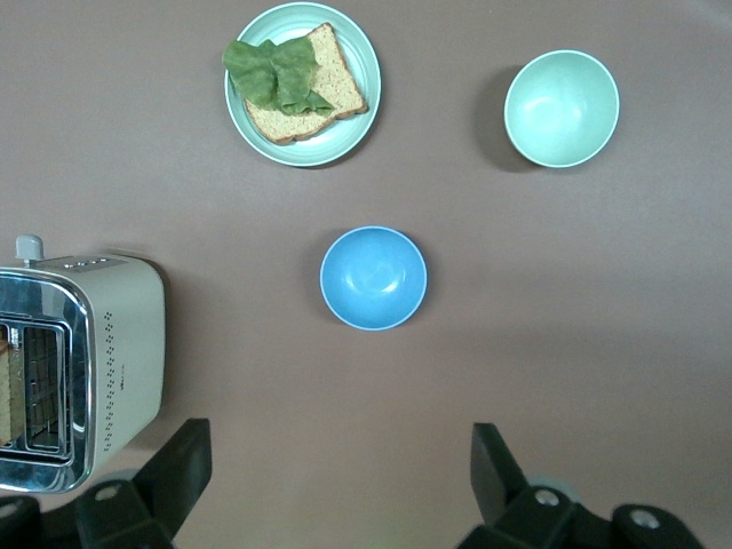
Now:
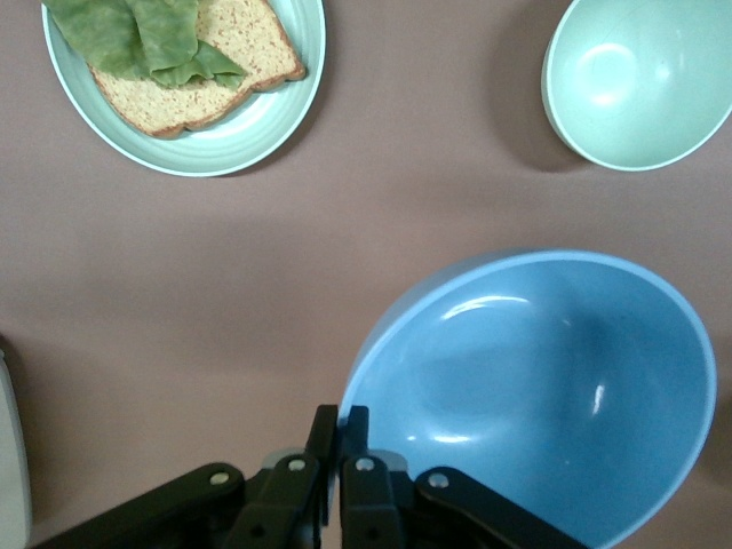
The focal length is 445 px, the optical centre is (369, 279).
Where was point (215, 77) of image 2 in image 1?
[317, 109]
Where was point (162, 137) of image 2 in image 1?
[280, 143]
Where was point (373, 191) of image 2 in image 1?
[404, 180]
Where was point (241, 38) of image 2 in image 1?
[332, 89]
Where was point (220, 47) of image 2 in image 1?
[320, 93]
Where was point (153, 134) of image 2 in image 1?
[276, 140]
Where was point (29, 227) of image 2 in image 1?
[191, 196]
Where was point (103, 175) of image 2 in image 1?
[240, 166]
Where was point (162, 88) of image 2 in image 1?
[285, 115]
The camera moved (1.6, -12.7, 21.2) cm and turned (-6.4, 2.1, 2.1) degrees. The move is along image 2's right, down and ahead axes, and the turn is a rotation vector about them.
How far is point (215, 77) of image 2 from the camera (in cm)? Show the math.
Same point in image 1: (317, 109)
Lens distortion: small
Without the rotation = (317, 109) rotated by (6.4, -2.1, -2.1) degrees = (290, 51)
Shift in x = 290 − 215 = 75 px
Pixels from centre = 290 − 369 = -79 px
Depth = (focal length × move right − pixels from centre × move ahead) / shift = (445 × 1.6 − (-79) × 21.2) / 75 = (712 − (-1674.8)) / 75 = 2386.8 / 75 = 31.8 cm
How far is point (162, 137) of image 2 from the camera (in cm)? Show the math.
Same point in image 1: (280, 143)
Lens distortion: small
Without the rotation = (280, 143) rotated by (6.4, -2.1, -2.1) degrees = (253, 89)
Shift in x = 253 − 162 = 91 px
Pixels from centre = 253 − 369 = -116 px
Depth = (focal length × move right − pixels from centre × move ahead) / shift = (445 × 1.6 − (-116) × 21.2) / 91 = (712 − (-2459.2)) / 91 = 3171.2 / 91 = 34.8 cm
